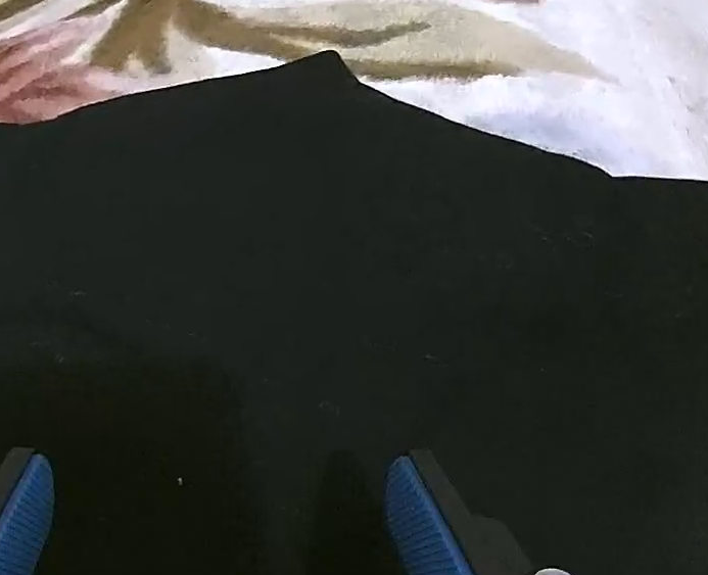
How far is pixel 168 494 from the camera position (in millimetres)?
146

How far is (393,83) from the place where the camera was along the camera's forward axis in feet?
0.845

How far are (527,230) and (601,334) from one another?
41mm

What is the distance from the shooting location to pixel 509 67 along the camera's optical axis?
0.844ft

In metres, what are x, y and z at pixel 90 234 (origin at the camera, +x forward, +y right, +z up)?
(0.196, -0.087, 0.018)

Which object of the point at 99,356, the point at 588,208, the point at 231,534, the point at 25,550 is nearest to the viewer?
the point at 25,550

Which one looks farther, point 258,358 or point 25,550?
point 258,358

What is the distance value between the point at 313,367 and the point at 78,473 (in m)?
0.069

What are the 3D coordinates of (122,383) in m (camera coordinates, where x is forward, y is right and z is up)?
(0.164, -0.064, -0.027)

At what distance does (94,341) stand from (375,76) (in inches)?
6.48

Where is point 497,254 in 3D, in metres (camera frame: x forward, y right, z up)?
(0.188, 0.044, 0.010)

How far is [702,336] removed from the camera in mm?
169

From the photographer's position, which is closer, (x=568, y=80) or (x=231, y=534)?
(x=231, y=534)

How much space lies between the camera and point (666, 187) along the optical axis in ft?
0.663

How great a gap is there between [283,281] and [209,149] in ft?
0.210

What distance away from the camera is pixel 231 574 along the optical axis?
13.5cm

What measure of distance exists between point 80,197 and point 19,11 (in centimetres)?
21.2

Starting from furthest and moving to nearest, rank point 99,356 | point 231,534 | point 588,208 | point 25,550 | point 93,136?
point 93,136
point 588,208
point 99,356
point 231,534
point 25,550

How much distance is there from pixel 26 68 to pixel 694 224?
0.299m

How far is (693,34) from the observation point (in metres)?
0.286

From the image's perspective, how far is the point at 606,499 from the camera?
0.142 m

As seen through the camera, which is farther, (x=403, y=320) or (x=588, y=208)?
(x=588, y=208)

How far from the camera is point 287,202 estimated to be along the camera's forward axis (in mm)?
202
